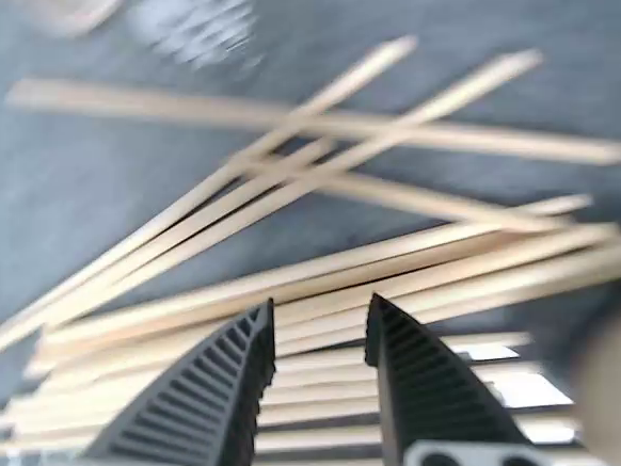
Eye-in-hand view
depth of the chopsticks @ (399, 203)
Write numbers in words. Answer: One hundred sixty-one millimetres
What distance is point (503, 74) from the camera at? Write numbers in words. Answer: One hundred fifty millimetres
Let me know the depth of point (236, 240). Write numbers in words. Answer: One hundred seventy-four millimetres
What distance is there between the chopsticks @ (399, 203) and point (137, 455)? Write numbers in words. Answer: One hundred eleven millimetres
